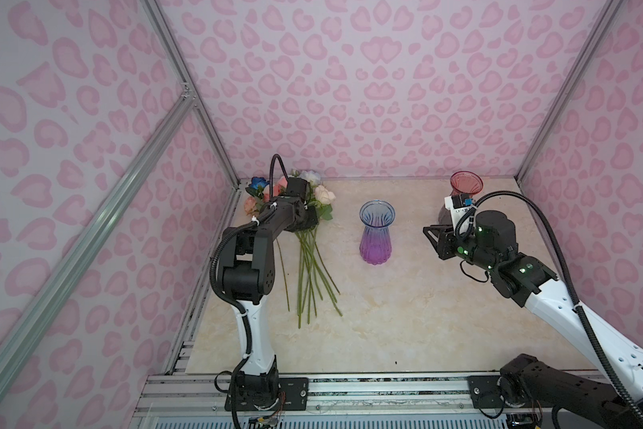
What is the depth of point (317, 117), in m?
1.054
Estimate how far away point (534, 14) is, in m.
0.820
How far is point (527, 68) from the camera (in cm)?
92.7
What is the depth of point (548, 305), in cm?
49.2
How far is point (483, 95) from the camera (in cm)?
99.7
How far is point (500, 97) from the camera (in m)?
0.997
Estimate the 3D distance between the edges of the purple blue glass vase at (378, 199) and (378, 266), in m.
0.239
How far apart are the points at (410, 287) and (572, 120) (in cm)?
75.3
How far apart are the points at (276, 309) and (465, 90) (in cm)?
91.4
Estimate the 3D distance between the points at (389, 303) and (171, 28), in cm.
100.1
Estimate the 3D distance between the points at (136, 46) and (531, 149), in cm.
129.2
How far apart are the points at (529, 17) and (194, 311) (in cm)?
130.4
